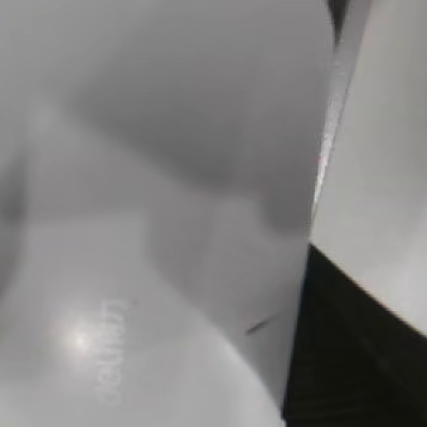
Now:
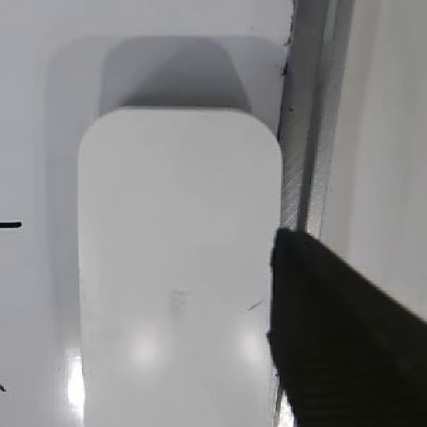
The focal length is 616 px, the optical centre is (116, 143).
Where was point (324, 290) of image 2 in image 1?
on the gripper
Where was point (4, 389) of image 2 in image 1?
out of view
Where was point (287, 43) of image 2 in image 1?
out of view
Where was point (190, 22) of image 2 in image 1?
out of view
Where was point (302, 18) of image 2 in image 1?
out of view
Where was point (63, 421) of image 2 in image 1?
out of view
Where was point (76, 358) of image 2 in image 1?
out of view
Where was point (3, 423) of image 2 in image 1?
out of view
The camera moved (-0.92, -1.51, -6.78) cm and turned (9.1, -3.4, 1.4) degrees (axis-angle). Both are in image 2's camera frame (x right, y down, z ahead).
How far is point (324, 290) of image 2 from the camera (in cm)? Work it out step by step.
Same point in image 1: it moves with the camera, so can't triangulate
Depth ~ 9.4 cm
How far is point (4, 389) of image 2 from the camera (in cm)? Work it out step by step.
Same point in image 1: out of view, so can't triangulate
Depth ~ 23.5 cm
